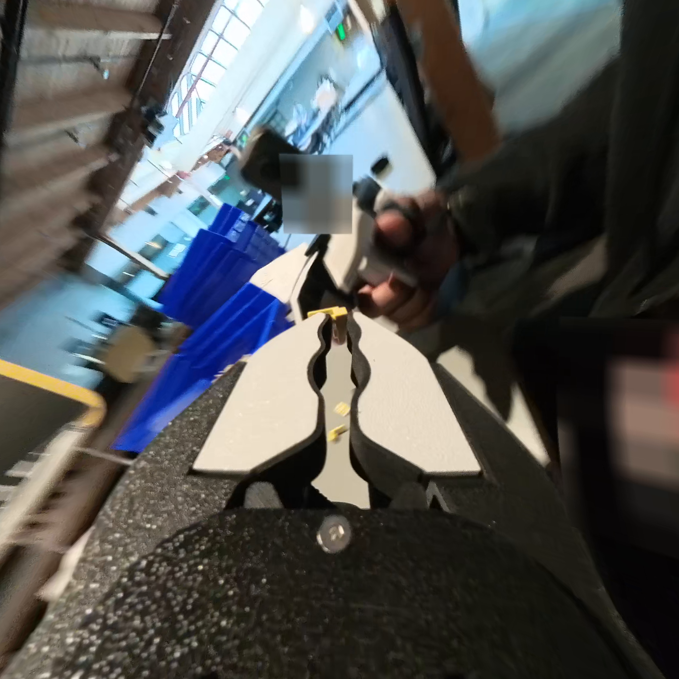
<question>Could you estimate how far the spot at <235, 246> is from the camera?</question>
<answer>roughly 0.652 meters</answer>
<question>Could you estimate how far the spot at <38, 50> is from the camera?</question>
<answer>roughly 3.106 meters</answer>
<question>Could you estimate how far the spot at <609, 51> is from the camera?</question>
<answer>roughly 1.666 meters</answer>
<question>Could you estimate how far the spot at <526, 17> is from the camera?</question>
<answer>roughly 2.993 meters</answer>
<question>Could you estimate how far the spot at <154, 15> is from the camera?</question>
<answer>roughly 4.212 meters</answer>
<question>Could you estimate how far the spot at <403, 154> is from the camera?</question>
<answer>roughly 0.754 meters</answer>
